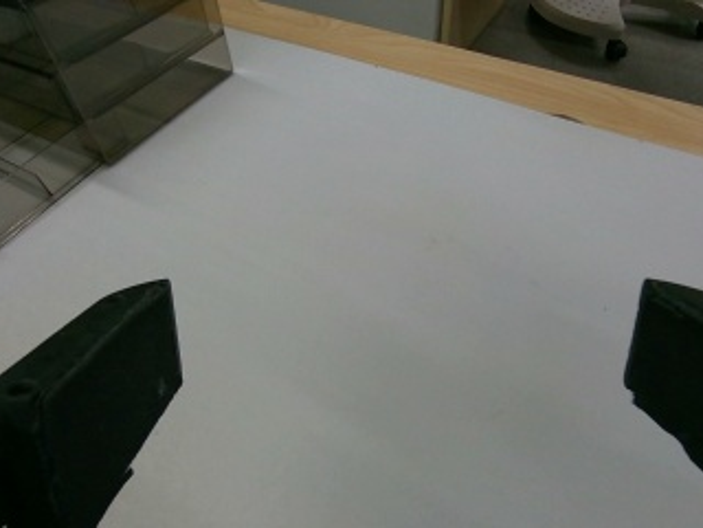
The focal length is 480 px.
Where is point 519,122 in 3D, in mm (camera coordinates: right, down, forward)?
(117, -99, 330)

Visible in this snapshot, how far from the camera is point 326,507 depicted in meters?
0.183

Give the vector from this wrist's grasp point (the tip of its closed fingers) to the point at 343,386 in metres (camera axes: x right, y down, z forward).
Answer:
(-0.014, 0.048, 0.102)

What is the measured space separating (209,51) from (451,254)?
0.791 feet

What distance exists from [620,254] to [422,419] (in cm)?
14.4

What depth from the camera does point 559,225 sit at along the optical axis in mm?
268

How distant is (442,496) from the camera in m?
0.184

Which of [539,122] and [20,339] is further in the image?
[539,122]

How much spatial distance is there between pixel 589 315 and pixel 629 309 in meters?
0.021

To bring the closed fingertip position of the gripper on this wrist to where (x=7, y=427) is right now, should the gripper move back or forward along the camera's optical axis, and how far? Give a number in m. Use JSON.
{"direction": "back", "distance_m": 0.056}

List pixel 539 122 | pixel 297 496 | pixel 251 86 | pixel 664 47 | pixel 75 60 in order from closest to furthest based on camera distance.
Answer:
pixel 297 496 < pixel 75 60 < pixel 539 122 < pixel 251 86 < pixel 664 47

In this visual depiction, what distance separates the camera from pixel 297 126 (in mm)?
339

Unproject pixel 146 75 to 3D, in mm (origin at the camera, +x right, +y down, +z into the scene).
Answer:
(-135, -124, 315)

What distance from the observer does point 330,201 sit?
0.290 meters

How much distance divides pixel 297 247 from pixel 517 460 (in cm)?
15.2

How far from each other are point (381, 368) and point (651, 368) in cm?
14.4

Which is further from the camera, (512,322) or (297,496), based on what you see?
(512,322)

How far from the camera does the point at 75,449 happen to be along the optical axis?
6.3 cm

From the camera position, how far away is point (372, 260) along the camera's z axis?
25.9 centimetres

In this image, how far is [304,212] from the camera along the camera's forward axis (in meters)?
0.284

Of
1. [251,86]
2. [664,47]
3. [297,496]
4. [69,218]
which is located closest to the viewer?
[297,496]

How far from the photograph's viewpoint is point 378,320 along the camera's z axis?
0.771 feet

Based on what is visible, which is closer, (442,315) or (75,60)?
(442,315)

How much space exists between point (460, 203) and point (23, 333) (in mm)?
243

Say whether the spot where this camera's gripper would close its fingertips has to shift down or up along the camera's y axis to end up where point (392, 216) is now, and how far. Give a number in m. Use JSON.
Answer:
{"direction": "up", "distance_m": 0.034}

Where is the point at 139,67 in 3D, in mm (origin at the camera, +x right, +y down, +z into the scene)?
(-136, -127, 308)

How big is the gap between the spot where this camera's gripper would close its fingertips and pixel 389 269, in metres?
0.143
